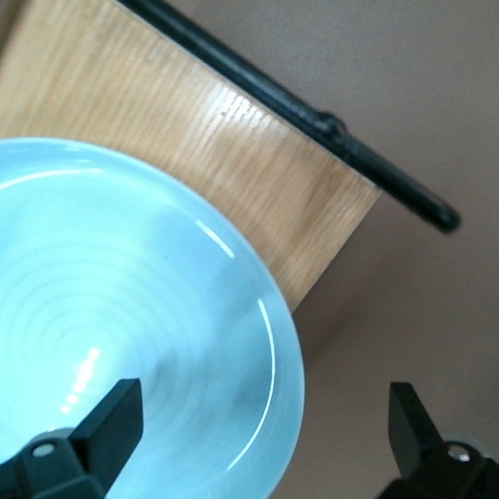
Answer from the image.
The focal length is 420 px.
Is the fingertip distance to the plate at (95, 275) shorter than 11 centimetres?

Yes.

